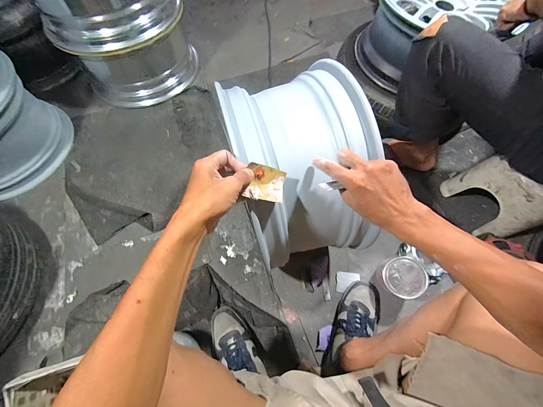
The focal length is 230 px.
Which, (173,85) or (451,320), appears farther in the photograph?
(173,85)

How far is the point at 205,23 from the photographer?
1.208 metres

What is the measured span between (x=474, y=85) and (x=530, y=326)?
477mm

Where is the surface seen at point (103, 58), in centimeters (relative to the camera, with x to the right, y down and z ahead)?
(-61.0, -52.6, 85.0)

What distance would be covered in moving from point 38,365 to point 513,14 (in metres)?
1.434

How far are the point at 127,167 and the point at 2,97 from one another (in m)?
0.416

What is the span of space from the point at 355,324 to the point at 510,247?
1.602ft

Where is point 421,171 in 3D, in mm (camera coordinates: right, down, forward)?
(519, -111, 811)

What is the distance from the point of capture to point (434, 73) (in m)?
0.520

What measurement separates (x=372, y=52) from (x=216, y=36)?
78.8cm

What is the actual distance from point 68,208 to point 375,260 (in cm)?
103.6

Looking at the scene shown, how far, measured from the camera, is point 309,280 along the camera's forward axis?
69.2 cm

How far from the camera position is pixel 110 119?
95.2 cm

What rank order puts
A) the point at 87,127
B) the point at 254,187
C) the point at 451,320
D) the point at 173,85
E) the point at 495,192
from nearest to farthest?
the point at 254,187, the point at 451,320, the point at 495,192, the point at 87,127, the point at 173,85

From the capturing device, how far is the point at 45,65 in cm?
101.4

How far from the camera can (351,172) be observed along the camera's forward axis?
0.322 meters

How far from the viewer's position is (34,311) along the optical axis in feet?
2.188

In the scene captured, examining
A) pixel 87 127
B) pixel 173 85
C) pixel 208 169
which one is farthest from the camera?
pixel 173 85

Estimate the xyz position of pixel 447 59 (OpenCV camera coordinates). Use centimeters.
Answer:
(37.0, -30.3, 49.2)

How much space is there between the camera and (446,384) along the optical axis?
0.348 metres

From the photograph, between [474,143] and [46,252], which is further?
[474,143]

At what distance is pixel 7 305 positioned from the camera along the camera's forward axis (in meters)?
0.603

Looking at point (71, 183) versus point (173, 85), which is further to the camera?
point (173, 85)
